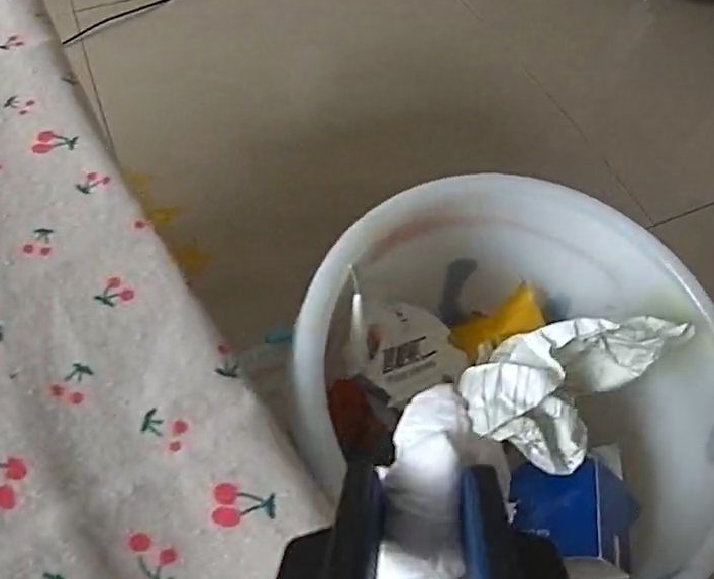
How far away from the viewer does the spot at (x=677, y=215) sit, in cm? The camera is separated from the spot at (x=677, y=215) by 77.8 cm.
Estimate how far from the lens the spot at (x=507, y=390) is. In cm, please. From where the picture was taken, the spot at (x=507, y=390) is about 21.7 cm away.
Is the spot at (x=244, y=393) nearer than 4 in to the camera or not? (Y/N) N.
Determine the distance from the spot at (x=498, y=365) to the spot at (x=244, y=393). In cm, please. The distance from the spot at (x=498, y=365) to the spot at (x=244, y=393) is 9.6 cm.
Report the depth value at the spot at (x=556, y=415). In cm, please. The camera sees the spot at (x=556, y=415) at a depth of 21.9 cm.
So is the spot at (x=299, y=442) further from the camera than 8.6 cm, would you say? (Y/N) Y.
